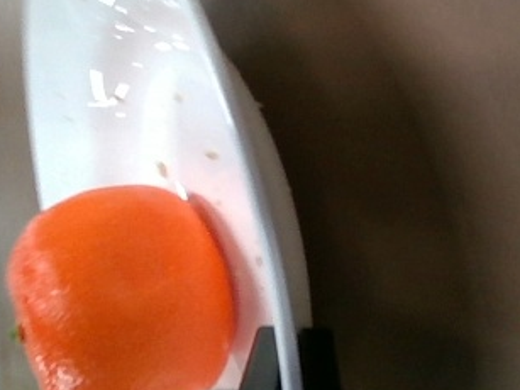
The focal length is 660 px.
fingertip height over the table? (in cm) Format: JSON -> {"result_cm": 1.9}
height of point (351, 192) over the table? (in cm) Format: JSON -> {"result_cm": 0.0}
